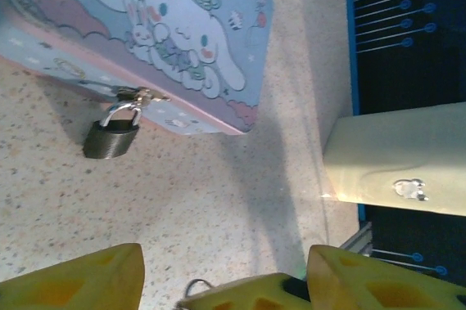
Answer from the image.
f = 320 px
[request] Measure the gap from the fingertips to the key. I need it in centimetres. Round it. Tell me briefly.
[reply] It's 22 centimeters.
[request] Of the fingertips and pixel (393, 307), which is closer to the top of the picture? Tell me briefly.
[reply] The fingertips are nearer the top of the picture than pixel (393, 307).
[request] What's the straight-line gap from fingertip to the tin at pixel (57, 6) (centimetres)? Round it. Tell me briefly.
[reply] Looks like 13 centimeters.
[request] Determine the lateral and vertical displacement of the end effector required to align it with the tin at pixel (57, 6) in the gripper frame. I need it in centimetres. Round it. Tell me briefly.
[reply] It's 7 centimeters left and 6 centimeters up.
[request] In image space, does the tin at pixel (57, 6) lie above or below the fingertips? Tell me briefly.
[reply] The tin at pixel (57, 6) appears above the fingertips in the image.
